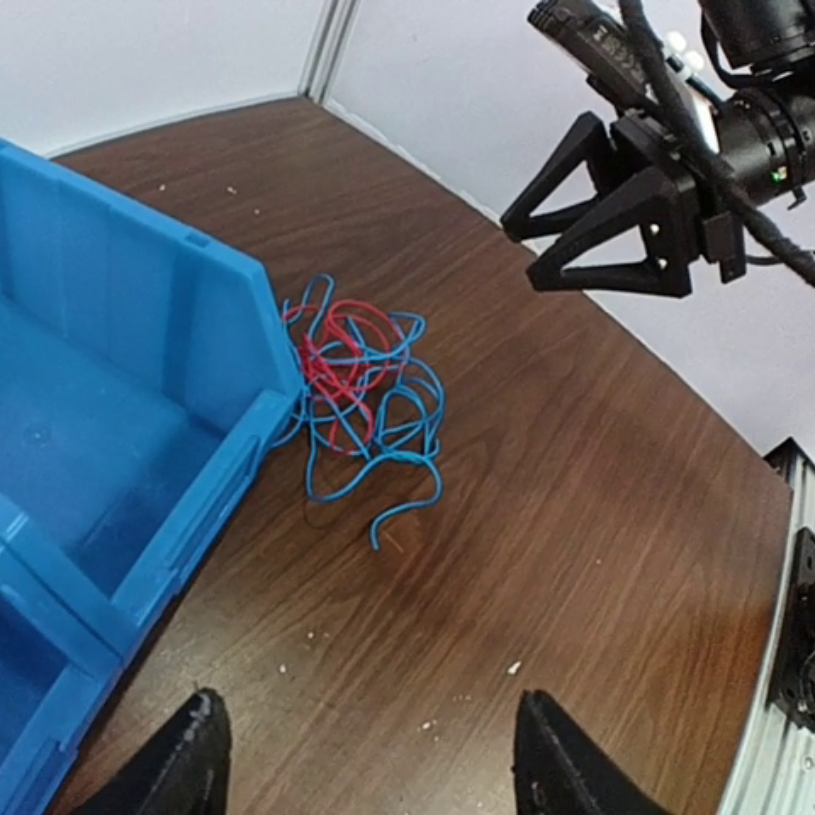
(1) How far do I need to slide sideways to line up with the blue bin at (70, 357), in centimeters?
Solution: 17.6 to the left
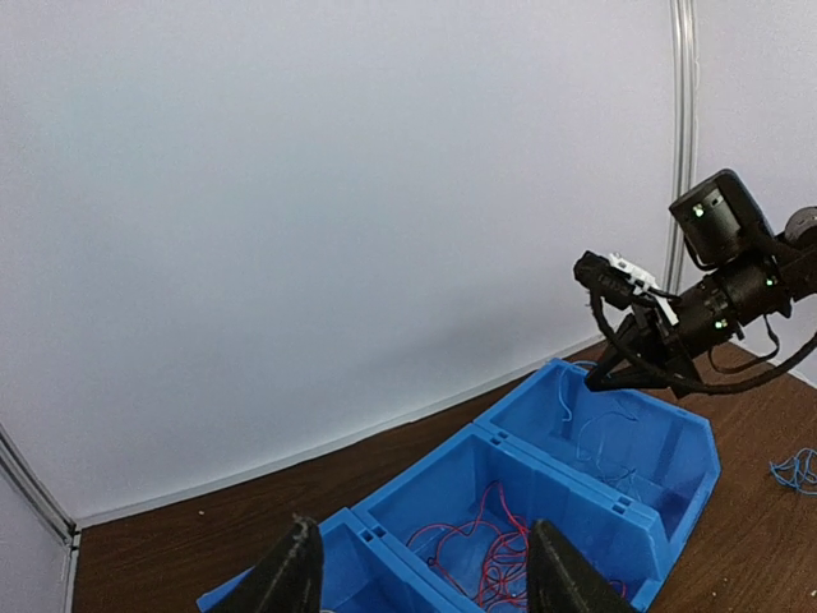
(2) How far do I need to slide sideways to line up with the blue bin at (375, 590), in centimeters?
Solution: 4.5 to the left
